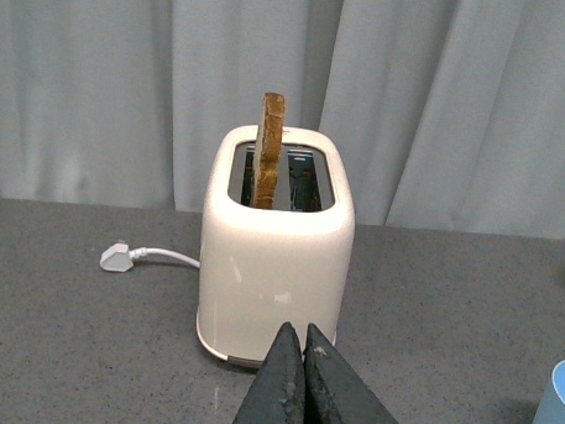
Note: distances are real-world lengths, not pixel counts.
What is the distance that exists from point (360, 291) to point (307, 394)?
0.515m

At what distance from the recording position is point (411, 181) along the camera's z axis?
682 mm

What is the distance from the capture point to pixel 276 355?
85 millimetres

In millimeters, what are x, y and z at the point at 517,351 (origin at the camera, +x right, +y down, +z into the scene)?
(244, 146, 520)

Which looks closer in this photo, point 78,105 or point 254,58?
point 254,58

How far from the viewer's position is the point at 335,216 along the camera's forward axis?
1.312ft

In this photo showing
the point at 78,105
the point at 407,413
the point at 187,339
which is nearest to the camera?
the point at 407,413

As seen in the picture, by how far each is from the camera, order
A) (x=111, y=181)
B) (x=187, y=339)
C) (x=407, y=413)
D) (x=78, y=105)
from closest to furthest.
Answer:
(x=407, y=413)
(x=187, y=339)
(x=78, y=105)
(x=111, y=181)

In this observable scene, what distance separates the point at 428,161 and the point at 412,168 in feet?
0.073

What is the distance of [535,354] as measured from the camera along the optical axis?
51.9 centimetres

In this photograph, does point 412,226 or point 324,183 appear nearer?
point 324,183

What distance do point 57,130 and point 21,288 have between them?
24.3cm

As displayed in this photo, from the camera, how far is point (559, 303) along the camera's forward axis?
1.977 ft

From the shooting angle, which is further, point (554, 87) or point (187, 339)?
point (554, 87)

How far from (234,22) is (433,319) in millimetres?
410

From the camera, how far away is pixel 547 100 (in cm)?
64.0

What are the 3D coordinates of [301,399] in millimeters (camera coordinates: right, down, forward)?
(3, 31, 79)

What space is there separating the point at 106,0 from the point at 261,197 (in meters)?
0.357

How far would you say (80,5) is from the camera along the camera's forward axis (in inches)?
23.04

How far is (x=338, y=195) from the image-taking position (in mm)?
429

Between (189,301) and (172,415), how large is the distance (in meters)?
0.154

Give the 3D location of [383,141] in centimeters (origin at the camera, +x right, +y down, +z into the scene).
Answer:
(13.2, -9.2, 67.1)

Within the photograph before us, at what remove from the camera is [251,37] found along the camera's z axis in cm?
59.6
